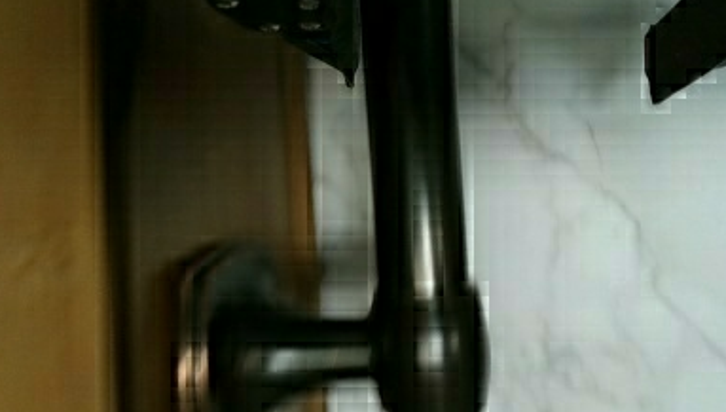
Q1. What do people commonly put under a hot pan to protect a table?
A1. A trivet

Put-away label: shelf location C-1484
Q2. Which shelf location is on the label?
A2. C-1484

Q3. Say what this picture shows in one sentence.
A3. A close, slightly blurry view of a dark, shiny metal bar with a mounting post, in front of wood and a pale veined surface.

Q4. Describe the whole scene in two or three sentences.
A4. A dark, glossy metal bar runs up and down through the view, with a post joining it to a rounded base near the bottom. Wood in lighter and darker brown is on the left, and a pale surface with grey marble-like veins is on the right. Dark pieces, probably the gripper's fingers, poke in at the top.

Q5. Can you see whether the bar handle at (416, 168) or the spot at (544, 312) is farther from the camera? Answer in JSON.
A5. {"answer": "spot at (544, 312)"}

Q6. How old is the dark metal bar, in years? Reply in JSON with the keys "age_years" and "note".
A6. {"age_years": null, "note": "The photo can't show how old the bar is."}

